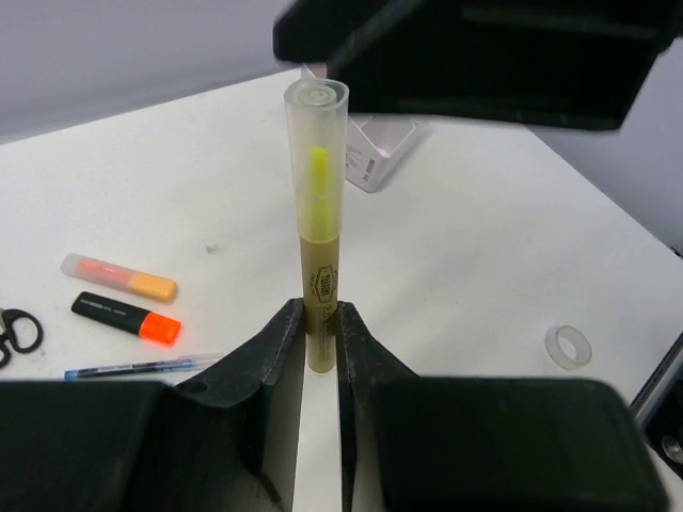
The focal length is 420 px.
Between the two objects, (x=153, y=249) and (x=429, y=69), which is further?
(x=153, y=249)

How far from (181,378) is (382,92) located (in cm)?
37.4

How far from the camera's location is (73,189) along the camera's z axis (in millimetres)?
492

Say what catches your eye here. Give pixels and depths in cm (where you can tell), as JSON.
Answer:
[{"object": "desk", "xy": [480, 245], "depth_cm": 58.3}, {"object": "clear cap", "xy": [316, 107]}, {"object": "yellow highlighter", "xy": [316, 213], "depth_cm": 9.9}]

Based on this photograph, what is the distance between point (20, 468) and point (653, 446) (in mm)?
609

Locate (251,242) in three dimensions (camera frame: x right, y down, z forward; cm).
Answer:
(-10.4, -2.4, 50.5)

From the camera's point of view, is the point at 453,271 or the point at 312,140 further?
the point at 453,271

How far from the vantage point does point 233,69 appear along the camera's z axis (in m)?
0.681

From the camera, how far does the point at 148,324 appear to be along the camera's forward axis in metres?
0.411

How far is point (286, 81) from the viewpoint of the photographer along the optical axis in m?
0.691

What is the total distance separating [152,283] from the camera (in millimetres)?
435

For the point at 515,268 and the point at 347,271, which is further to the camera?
the point at 515,268

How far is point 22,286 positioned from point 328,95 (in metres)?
0.467

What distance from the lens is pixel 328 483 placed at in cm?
38.1

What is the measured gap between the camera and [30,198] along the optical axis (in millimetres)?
473

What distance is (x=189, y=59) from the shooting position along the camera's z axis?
0.617 metres

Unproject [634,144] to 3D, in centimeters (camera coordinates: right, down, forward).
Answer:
(50.1, -19.9, 69.5)

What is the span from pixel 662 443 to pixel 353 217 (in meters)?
0.448
